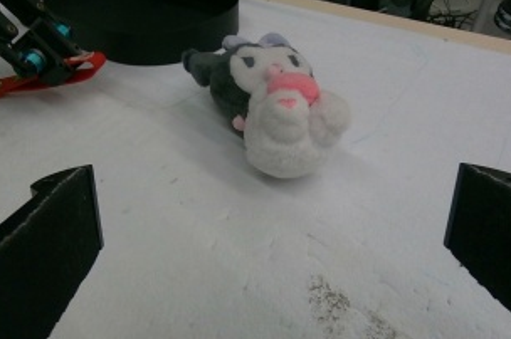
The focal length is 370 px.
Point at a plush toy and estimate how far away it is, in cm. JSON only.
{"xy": [289, 118], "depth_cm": 17.2}
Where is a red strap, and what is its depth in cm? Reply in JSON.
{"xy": [12, 84], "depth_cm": 28.2}
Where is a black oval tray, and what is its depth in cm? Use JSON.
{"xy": [143, 12], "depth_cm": 41.5}
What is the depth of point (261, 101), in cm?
18.8
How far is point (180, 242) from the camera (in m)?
0.180
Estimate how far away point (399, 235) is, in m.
0.179
